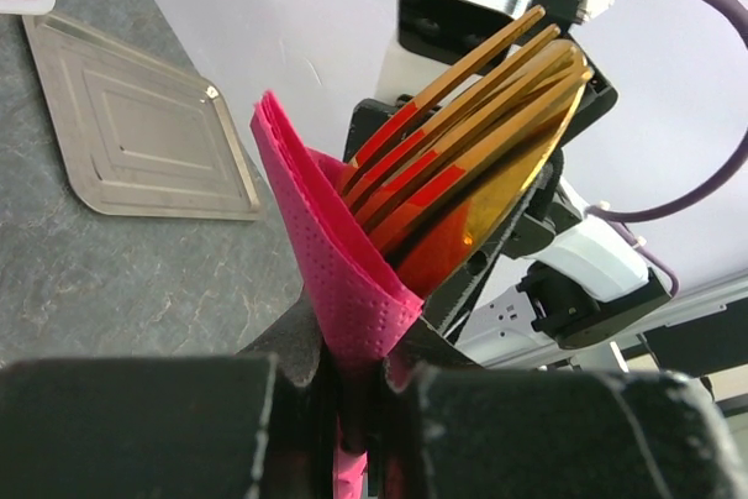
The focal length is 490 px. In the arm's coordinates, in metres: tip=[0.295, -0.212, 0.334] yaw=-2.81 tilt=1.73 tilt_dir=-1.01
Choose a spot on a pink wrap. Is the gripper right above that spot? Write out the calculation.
Pink wrap: at (341, 268)
Where the gripper would land: left of the picture
Gap right in the picture: about -0.039 m (as if seen from straight overhead; perspective puts the point's pixel right of the landing spot)
Gap up in the picture: about -0.051 m
Picture right, in the arm's axes = (cos(yaw), sin(yaw)) = (cos(-2.81), sin(-2.81)) = (-0.946, -0.326)
Picture up, in the arm's axes = (-sin(yaw), cos(yaw)) = (0.326, -0.946)
Move = gap right * picture right + gap up * picture up = -0.039 * (-0.946, -0.326) + (-0.051) * (0.326, -0.946) = (0.020, 0.061) m
Goal = tip + move = (0.295, -0.212) + (0.020, 0.061) = (0.315, -0.151) m
Length of the move = sqrt(0.020^2 + 0.061^2) = 0.064 m
Lined up (within 0.02 m)? 0.064 >= 0.02, so no
